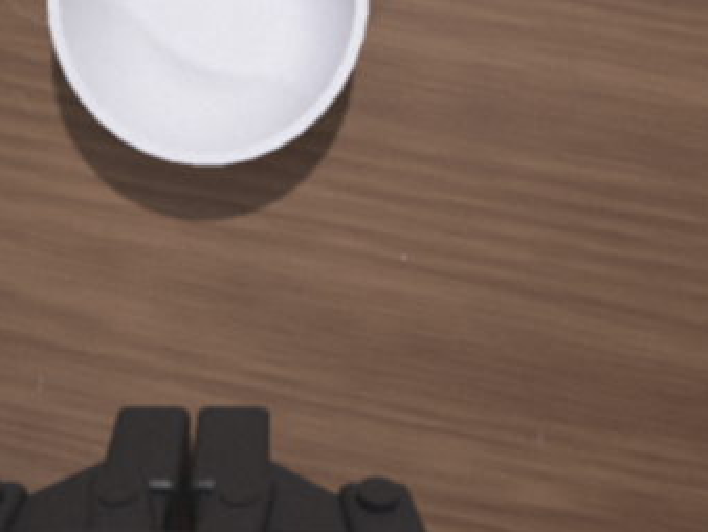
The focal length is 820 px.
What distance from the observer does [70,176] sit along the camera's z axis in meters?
0.25

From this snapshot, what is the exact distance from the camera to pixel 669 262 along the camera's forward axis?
0.26 m

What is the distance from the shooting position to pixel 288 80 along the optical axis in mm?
239

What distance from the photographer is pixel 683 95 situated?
0.826ft

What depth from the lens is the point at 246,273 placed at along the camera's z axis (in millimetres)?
253

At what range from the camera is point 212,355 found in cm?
25.5
